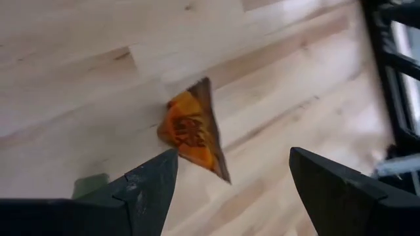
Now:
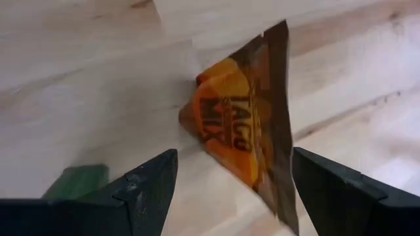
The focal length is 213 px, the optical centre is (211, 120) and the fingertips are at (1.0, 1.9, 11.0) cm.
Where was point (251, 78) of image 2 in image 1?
[200, 102]
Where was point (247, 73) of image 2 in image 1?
[198, 99]
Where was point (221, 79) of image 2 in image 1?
[184, 103]
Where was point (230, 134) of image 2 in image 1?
[193, 138]
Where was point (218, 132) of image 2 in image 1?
[185, 138]
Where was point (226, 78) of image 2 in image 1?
[187, 102]
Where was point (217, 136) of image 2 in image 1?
[185, 141]
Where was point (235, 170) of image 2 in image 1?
[200, 161]
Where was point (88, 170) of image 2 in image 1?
[94, 178]
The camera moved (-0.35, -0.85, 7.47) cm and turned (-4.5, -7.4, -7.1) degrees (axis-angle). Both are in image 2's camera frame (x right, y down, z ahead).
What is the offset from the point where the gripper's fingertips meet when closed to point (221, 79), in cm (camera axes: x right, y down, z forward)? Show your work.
Match in image 1: (184, 103)
Lens distortion: small
Corrected for the turn = (184, 103) rotated by (4.5, 7.4, 7.1) degrees = (215, 85)
Parallax in x = 215 − 221 = -6 px, too small to triangulate
Estimated depth ≈ 12.8 cm
Right of the camera = (x − centre x) × depth ÷ focal length = (221 − 211) × 12.8 ÷ 213 = 0.6 cm
Down from the camera = (y − centre y) × depth ÷ focal length = (79 − 120) × 12.8 ÷ 213 = -2.5 cm
Offset = (right, down, depth) − fingertips = (0.6, -2.5, 12.8) − (1.0, 1.9, 11.0) = (-0.4, -4.4, 1.8) cm
If I closed now, would that point be between the fingertips? no
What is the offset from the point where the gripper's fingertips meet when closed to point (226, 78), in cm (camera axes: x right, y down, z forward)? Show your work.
Match in image 1: (187, 102)
Lens distortion: small
Corrected for the turn = (187, 102) rotated by (4.5, 7.4, 7.1) degrees = (218, 84)
Parallax in x = 218 − 226 = -8 px, too small to triangulate
Estimated depth ≈ 12.2 cm
Right of the camera = (x − centre x) × depth ÷ focal length = (226 − 211) × 12.2 ÷ 213 = 0.9 cm
Down from the camera = (y − centre y) × depth ÷ focal length = (78 − 120) × 12.2 ÷ 213 = -2.4 cm
Offset = (right, down, depth) − fingertips = (0.9, -2.4, 12.2) − (1.0, 1.9, 11.0) = (-0.1, -4.3, 1.2) cm
If I closed now, would that point be between the fingertips? no
